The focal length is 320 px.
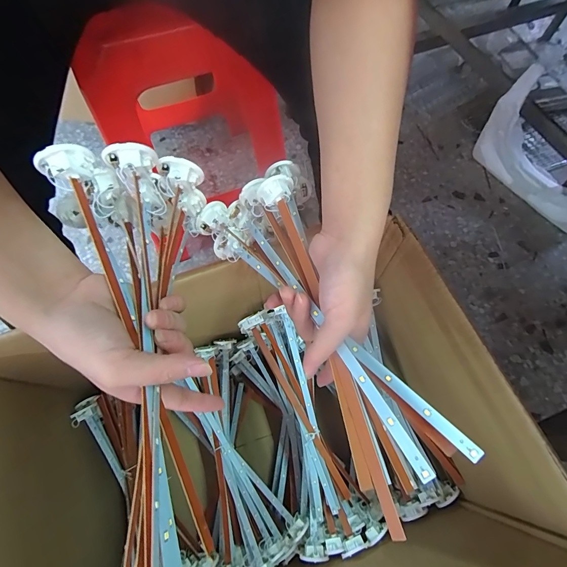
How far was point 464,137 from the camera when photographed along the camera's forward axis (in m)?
0.994

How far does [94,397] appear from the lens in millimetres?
540

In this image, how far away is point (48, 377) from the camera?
45.8cm

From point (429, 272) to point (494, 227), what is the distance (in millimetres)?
630

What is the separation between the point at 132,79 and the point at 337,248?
0.409 meters

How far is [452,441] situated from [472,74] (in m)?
1.282

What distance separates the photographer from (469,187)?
899 millimetres

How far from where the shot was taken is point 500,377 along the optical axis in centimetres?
31.2

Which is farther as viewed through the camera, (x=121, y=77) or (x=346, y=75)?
(x=121, y=77)

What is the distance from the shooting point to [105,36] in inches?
16.24

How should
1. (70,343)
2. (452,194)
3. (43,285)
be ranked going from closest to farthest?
(70,343) → (43,285) → (452,194)

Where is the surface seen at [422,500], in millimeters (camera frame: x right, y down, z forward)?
(196, 305, 452)

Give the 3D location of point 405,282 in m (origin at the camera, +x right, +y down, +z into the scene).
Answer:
(0.162, -0.002, 0.426)

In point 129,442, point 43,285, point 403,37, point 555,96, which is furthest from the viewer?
point 555,96

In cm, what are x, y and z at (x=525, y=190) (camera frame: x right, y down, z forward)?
(65.4, -25.2, 86.9)

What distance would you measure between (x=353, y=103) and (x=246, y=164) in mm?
698

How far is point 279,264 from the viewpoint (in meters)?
0.311

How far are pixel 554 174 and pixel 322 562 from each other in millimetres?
1089

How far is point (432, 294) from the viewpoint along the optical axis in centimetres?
37.5

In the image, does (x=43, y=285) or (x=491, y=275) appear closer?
(x=43, y=285)

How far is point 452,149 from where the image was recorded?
0.974 meters

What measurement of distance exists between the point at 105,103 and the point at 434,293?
19.73 inches

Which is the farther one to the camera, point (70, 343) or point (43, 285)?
point (43, 285)
